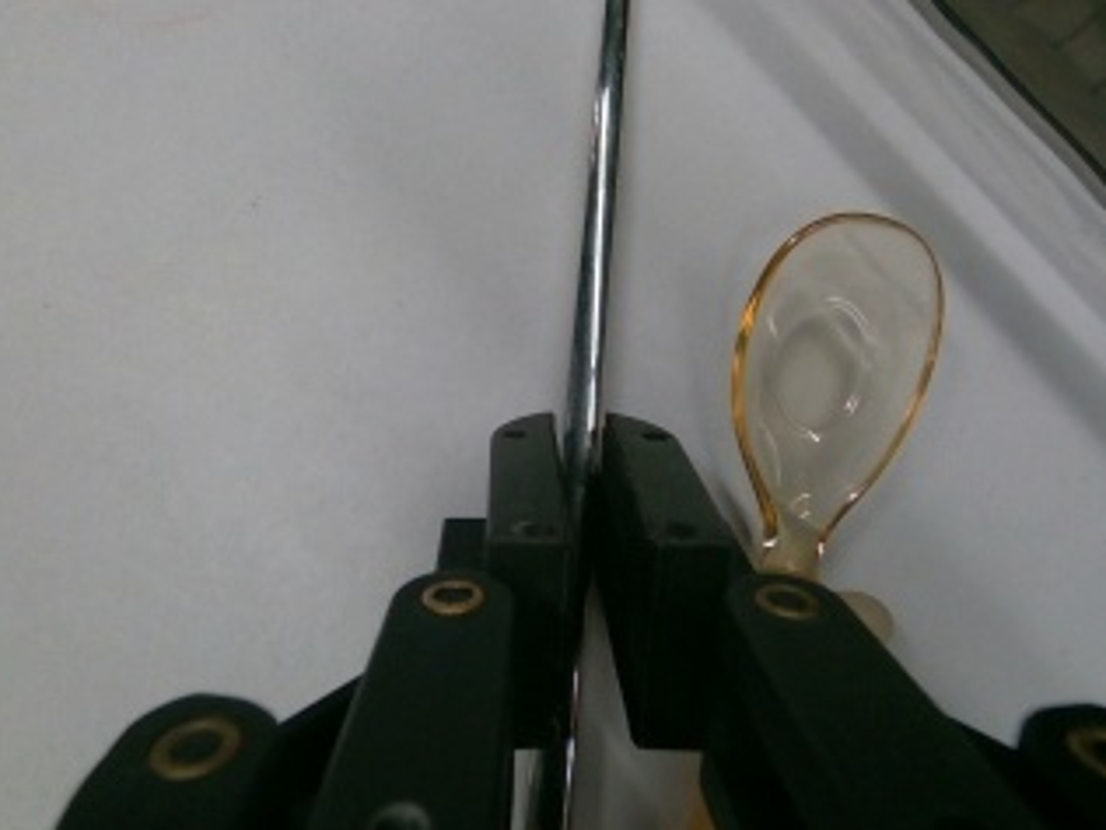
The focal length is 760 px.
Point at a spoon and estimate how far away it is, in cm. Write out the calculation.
Location: (841, 313)
Edges: (732, 370), (915, 416)
Span in pixels = √((915 − 732)² + (416 − 370)²) = 189 px
Actual span ≈ 2.9 cm
Depth = focal length × actual span ÷ span in pixels = 760 × 2.9 ÷ 189 = 11.7 cm
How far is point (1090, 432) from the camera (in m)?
0.12
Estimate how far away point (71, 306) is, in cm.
11.6
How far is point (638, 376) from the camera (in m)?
0.11
